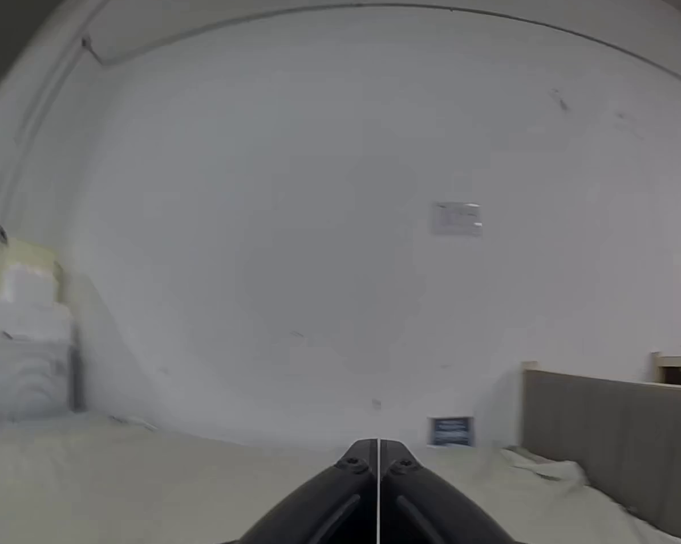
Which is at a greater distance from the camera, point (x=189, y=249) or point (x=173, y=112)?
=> point (x=173, y=112)
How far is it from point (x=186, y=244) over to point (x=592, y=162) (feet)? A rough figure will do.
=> 7
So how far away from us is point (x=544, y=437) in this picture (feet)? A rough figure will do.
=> 3
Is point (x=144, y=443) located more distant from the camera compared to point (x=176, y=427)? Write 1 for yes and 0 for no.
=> 0
